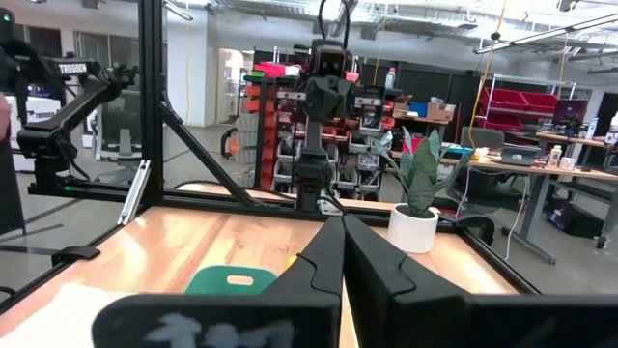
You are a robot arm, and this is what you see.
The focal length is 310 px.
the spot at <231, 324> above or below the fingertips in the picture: below
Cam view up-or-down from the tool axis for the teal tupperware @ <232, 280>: down
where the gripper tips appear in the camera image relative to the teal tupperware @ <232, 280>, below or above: above
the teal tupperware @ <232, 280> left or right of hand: left
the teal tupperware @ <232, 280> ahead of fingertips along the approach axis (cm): 24.1
